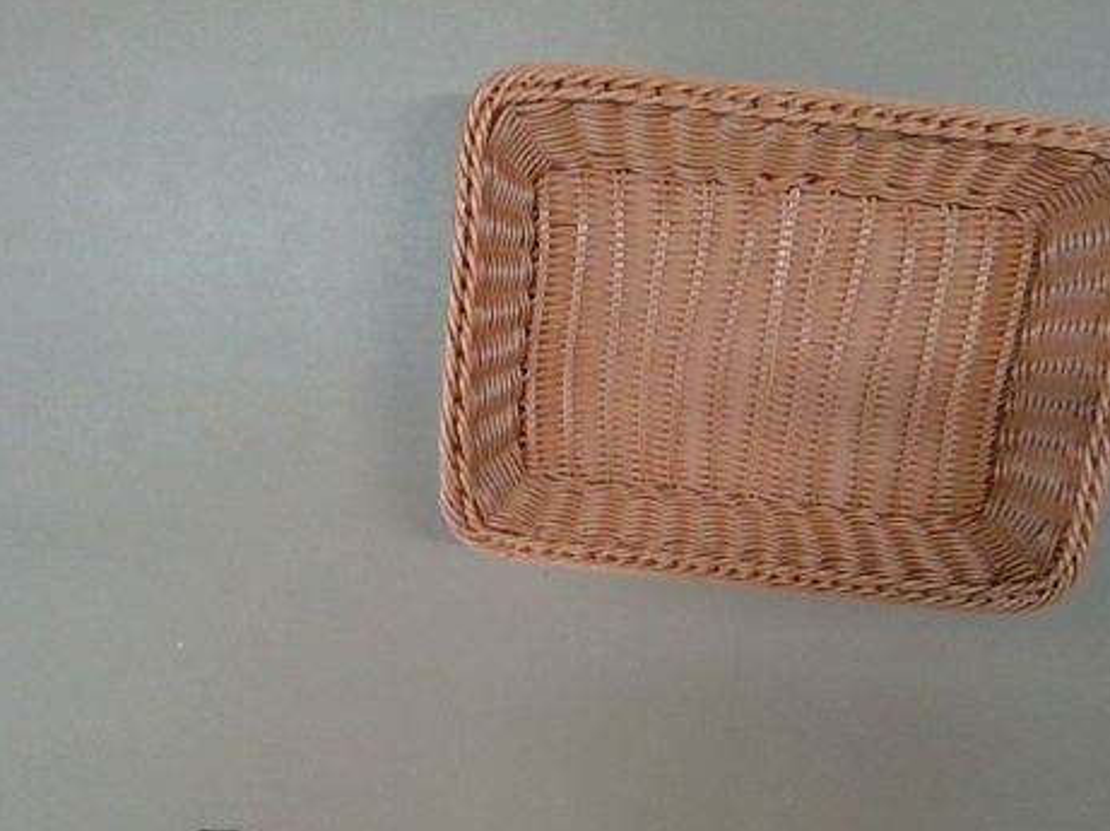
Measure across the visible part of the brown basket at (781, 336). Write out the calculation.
True size ≈ 24.4 cm
Opposite edges: (767, 583), (822, 92)
Size in pixels = √((822 - 767)² + (583 - 92)²) = 494 px
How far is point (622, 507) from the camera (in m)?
0.54
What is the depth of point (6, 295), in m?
0.54
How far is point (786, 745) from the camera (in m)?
0.59
